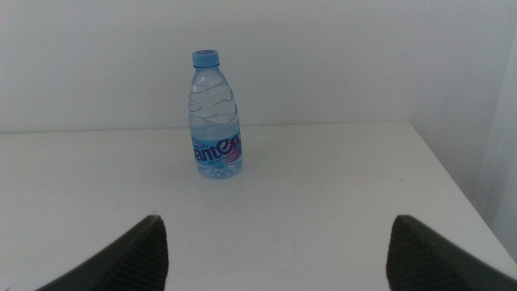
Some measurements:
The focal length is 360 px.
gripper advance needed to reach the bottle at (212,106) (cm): 34.2
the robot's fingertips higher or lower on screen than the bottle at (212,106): lower
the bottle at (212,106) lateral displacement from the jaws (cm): 6.5 to the left
